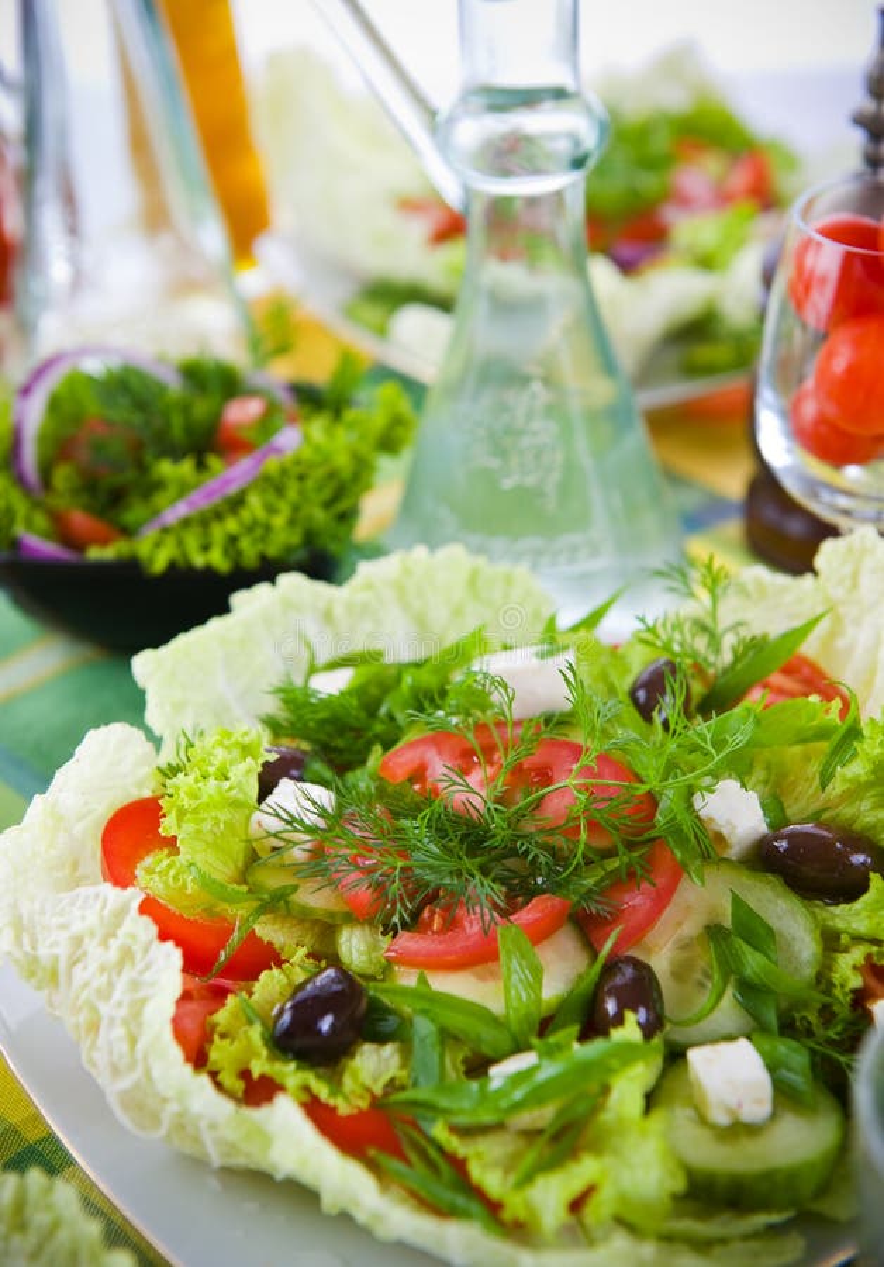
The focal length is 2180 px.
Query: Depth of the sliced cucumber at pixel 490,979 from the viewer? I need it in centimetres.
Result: roughly 47.6 cm
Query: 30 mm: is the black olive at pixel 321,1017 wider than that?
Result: no
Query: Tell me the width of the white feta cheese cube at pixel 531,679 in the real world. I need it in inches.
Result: roughly 0.7 in
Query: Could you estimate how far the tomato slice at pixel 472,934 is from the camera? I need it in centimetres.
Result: roughly 47.8 cm
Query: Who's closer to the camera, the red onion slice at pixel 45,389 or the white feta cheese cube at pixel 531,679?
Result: the white feta cheese cube
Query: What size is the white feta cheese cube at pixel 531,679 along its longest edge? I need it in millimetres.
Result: roughly 24 mm
